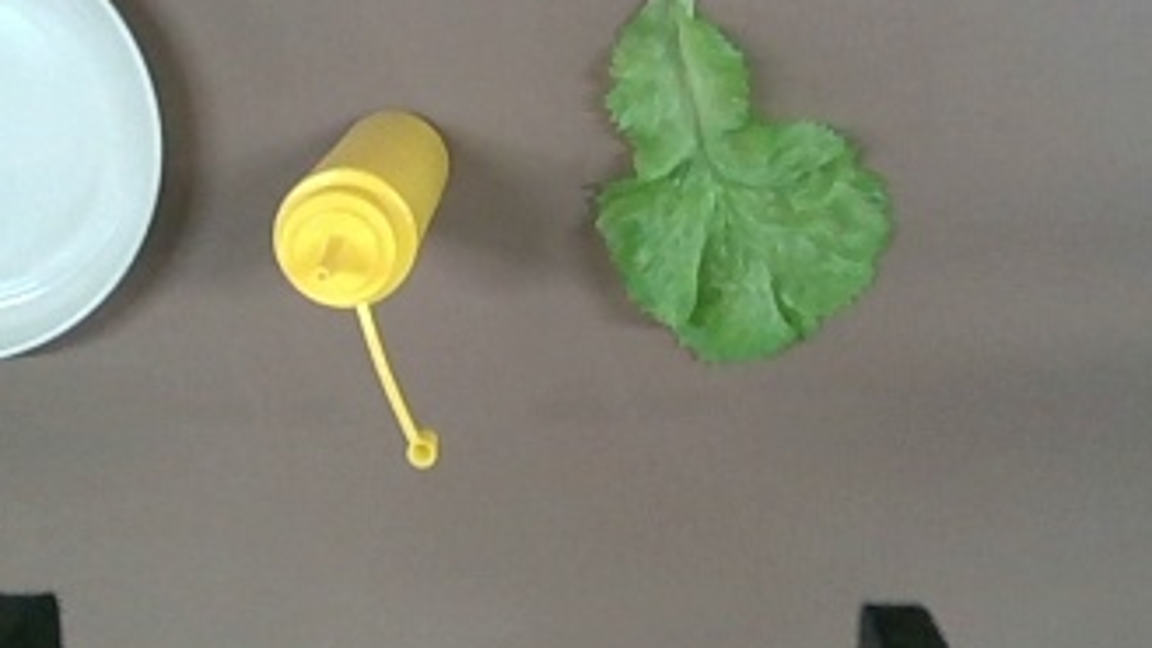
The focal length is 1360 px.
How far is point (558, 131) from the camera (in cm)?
58.6
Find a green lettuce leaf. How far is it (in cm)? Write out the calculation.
Position in the image: (744, 225)
Opposite edges: (609, 76), (827, 313)
Apparent size = √((827 − 609)² + (313 − 76)²) = 322 px
Real size ≈ 14.0 cm
Depth = focal length × real size ÷ apparent size = 1360 × 14.0 ÷ 322 = 59.1 cm
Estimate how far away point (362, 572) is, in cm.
62.3
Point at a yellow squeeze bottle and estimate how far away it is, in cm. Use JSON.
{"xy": [355, 222], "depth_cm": 43.6}
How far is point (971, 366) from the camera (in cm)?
60.2
